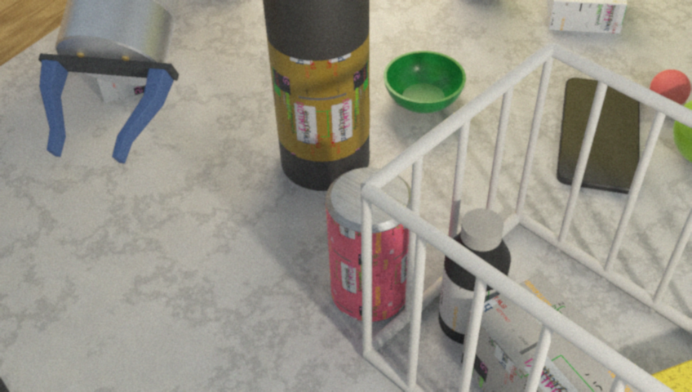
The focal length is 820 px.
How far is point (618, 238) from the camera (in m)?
0.666
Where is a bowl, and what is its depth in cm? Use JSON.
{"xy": [424, 81], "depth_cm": 88.4}
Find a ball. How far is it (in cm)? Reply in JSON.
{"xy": [672, 86], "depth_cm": 82.5}
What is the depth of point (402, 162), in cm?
52.8
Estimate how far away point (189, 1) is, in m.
1.007
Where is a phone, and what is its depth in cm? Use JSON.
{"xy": [608, 141], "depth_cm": 81.0}
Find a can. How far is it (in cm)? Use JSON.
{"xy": [383, 247], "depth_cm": 60.9}
